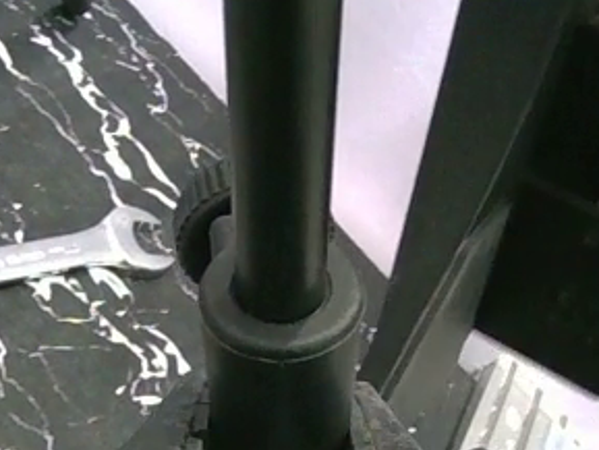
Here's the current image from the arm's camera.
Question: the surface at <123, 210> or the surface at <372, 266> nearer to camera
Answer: the surface at <123, 210>

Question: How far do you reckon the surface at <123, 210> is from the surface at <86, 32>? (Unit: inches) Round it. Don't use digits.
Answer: six inches

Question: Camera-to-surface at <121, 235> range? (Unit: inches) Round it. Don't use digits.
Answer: nineteen inches

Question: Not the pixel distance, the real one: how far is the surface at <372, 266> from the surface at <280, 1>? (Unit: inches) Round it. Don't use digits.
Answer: twenty-three inches

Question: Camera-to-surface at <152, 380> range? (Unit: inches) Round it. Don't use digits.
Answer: seventeen inches

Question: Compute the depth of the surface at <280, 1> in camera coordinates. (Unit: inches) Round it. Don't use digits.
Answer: three inches

